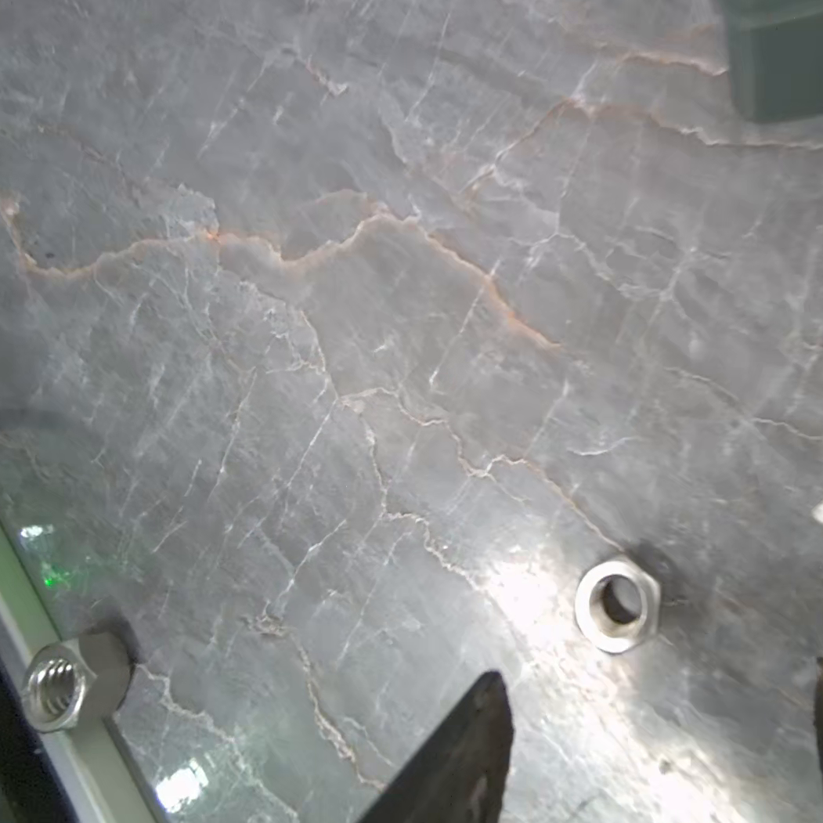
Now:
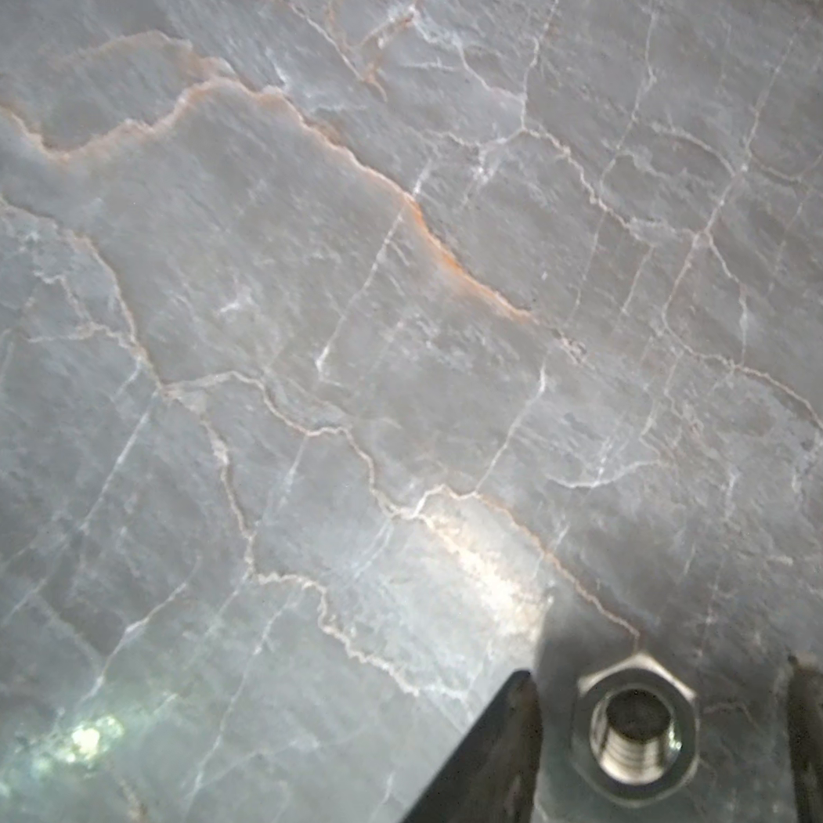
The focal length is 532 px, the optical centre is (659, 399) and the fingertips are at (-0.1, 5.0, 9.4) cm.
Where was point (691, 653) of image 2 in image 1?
[659, 565]
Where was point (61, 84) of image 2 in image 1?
[293, 222]
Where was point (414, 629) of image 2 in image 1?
[482, 549]
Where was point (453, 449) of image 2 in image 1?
[510, 432]
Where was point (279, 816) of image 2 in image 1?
[393, 673]
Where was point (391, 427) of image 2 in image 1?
[472, 418]
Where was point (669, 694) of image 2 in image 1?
[641, 589]
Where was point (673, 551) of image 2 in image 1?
[647, 496]
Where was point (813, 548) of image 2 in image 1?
[739, 493]
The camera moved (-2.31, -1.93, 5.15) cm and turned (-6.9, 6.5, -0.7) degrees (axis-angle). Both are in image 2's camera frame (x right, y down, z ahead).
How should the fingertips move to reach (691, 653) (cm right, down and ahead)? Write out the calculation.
Same point in image 1: (659, 565)
Lens distortion: small
Corrected for the turn = (659, 565) rotated by (6.9, -6.5, 0.7) degrees = (598, 497)
Shift in y = 497 - 653 = -156 px
Pixels from centre = 497 - 399 = 98 px
Depth = (focal length * move down - pixels from centre * move ahead) / shift = (532 * (-1.93) - 98 * 5.15) / (-156) = (-1026.76 - 504.7) / (-156) = -1531.46 / (-156) = 9.8 cm
Right of the camera ~ 0.6 cm
Down from the camera ~ 4.4 cm
From the fingertips = (right, down, depth) - fingertips = (0.6, 4.4, 9.8) - (-0.1, 5.0, 9.4) = (0.7, -0.6, 0.4) cm
Between the fingers? maybe
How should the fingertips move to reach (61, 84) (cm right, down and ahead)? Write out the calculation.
Same point in image 1: (293, 222)
Lens distortion: small
Corrected for the turn = (293, 222) rotated by (6.9, -6.5, 0.7) degrees = (175, 121)
Shift in x = 175 - 61 = 114 px
Pixels from centre = 175 - 659 = -484 px
Depth = (focal length * move right - pixels from centre * move ahead) / shift = (532 * (-2.31) - (-484) * 5.15) / 114 = (-1228.92 - (-2492.6)) / 114 = 1263.68 / 114 = 11.1 cm
Right of the camera ~ -12.6 cm
Down from the camera ~ -6.2 cm
From the fingertips = (right, down, depth) - fingertips = (-12.6, -6.2, 11.1) - (-0.1, 5.0, 9.4) = (-12.5, -11.2, 1.7) cm
Between the fingers? no
